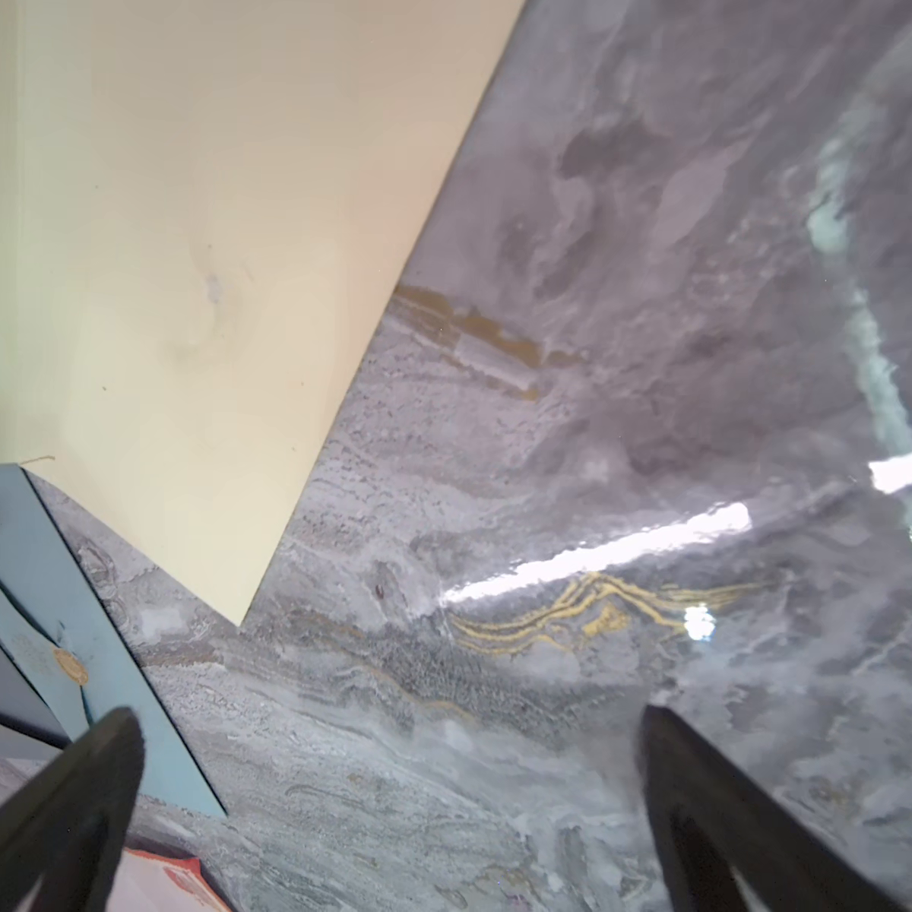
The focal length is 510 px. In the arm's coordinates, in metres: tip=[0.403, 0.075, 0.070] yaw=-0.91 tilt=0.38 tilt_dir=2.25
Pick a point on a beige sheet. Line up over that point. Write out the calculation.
Beige sheet: pixel (106, 204)
Going straight down, the gripper lands at: (466, 545)
Gap right in the image ≈ -0.105 m
Gap up in the image ≈ 0.080 m
Image right, in the arm's axes = (cos(yaw), sin(yaw)) = (cos(-0.91), sin(-0.91)) = (0.614, -0.790)
Image up, in the arm's axes = (-sin(yaw), cos(yaw)) = (0.790, 0.614)
Move = gap right × image right + gap up × image up = -0.105 × (0.614, -0.790) + 0.080 × (0.790, 0.614) = (-0.001, 0.132) m
Target = tip + move = (0.403, 0.075) + (-0.001, 0.132) = (0.402, 0.207) m
Distance to move = √((-0.001)² + 0.132²) = 0.132 m
Lined up already (within 0.02 m)? 0.132 ≥ 0.02, so no
